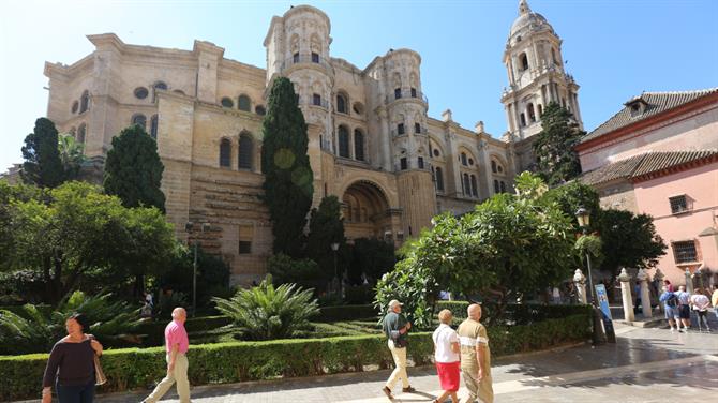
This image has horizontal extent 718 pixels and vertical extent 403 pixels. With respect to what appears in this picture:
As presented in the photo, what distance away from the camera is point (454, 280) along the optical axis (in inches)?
350

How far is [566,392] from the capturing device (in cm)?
634

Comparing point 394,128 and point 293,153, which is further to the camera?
point 394,128

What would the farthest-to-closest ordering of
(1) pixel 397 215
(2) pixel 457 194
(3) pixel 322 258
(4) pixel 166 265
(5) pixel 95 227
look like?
1. (2) pixel 457 194
2. (1) pixel 397 215
3. (3) pixel 322 258
4. (4) pixel 166 265
5. (5) pixel 95 227

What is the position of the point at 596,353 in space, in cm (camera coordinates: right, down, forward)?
(592, 378, 940)

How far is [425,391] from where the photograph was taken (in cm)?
662

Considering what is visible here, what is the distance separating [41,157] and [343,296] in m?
21.5

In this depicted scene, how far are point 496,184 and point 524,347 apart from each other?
42.9 metres

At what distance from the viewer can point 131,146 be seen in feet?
66.0

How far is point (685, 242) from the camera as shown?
69.6 ft

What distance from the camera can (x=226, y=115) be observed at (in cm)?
2647

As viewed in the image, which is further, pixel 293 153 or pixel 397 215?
pixel 397 215

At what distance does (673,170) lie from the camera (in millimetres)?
21891

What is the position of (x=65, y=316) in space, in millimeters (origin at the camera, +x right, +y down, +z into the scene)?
(-6550, 2574, 8422)

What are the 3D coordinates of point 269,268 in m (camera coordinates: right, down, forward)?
(-5.26, 3.94, 22.16)

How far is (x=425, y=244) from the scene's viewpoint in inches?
366

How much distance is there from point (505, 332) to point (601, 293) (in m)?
4.47

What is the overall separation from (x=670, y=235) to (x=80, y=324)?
2735cm

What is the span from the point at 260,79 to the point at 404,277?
3277 cm

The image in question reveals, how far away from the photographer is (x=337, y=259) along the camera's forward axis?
81.5ft

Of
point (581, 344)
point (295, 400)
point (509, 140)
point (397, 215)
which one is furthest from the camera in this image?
point (509, 140)

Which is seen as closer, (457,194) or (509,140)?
(457,194)

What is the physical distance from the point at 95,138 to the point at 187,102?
11.1 meters
